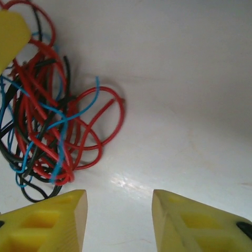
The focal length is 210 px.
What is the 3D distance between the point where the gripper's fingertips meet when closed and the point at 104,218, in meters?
0.10

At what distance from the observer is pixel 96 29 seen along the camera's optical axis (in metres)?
0.16

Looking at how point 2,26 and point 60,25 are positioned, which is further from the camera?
point 60,25

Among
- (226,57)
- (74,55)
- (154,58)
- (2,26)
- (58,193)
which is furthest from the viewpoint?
(58,193)

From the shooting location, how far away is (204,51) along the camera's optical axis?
12.8 cm

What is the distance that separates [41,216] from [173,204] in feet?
0.16

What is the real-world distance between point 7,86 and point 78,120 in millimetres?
94

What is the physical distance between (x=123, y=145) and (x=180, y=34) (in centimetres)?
8.8

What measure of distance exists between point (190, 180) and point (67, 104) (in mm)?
108

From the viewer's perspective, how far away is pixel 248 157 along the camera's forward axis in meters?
0.12

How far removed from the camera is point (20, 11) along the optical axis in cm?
20.0

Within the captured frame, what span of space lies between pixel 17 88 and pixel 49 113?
3.2 centimetres

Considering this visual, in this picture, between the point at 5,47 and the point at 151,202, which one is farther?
the point at 151,202

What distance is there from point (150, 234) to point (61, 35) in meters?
0.18

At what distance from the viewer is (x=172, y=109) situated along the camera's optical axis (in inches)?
5.59

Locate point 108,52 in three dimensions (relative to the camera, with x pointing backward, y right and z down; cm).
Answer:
(-16.0, -1.4, -5.7)

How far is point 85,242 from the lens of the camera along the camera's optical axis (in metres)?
0.20

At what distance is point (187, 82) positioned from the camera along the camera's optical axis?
5.33 inches

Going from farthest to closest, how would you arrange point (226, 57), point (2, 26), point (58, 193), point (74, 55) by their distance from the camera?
point (58, 193) → point (74, 55) → point (226, 57) → point (2, 26)

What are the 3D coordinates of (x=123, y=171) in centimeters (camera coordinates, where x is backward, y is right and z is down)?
(-16.7, -0.2, 3.7)

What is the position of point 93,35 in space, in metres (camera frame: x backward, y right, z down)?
(-0.164, -0.026, -0.073)

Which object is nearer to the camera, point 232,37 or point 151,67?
point 232,37

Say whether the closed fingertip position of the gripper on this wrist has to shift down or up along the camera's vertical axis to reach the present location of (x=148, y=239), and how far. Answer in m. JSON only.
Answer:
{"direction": "down", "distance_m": 0.056}

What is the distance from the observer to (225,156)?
0.427 ft

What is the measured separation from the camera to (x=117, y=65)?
6.21 inches

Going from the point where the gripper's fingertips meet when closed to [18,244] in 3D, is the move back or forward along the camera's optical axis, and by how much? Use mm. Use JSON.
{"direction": "back", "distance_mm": 34}

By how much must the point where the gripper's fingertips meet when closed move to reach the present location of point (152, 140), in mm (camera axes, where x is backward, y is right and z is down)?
(-58, 22, -23)
